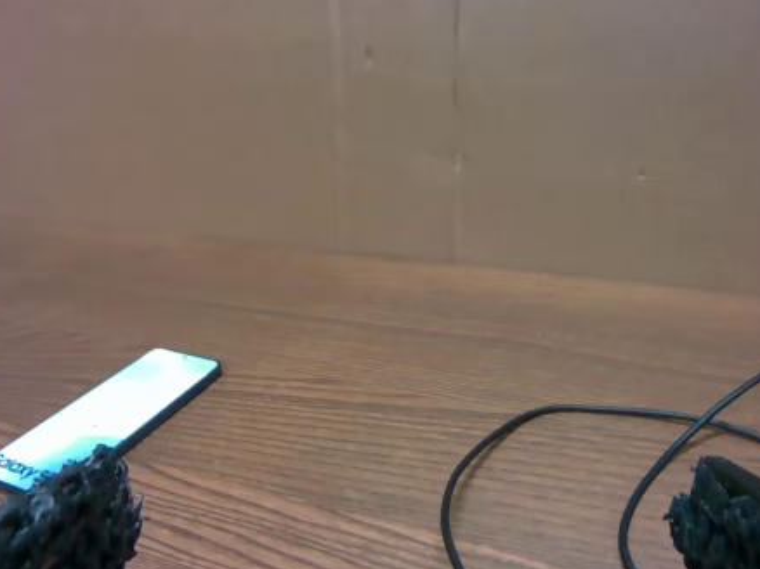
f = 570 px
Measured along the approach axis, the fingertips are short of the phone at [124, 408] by 25.8 centimetres.
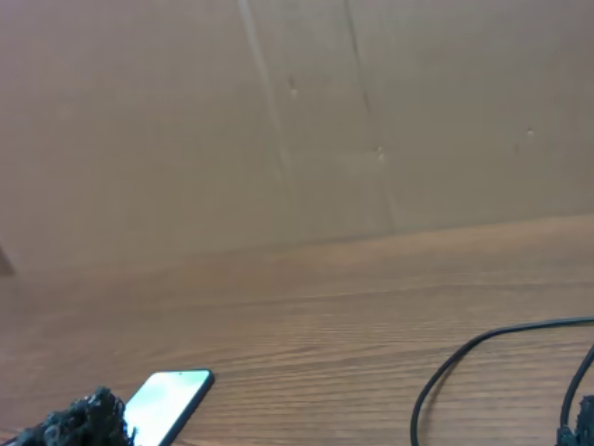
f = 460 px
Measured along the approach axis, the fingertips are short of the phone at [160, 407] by 24.1 centimetres.
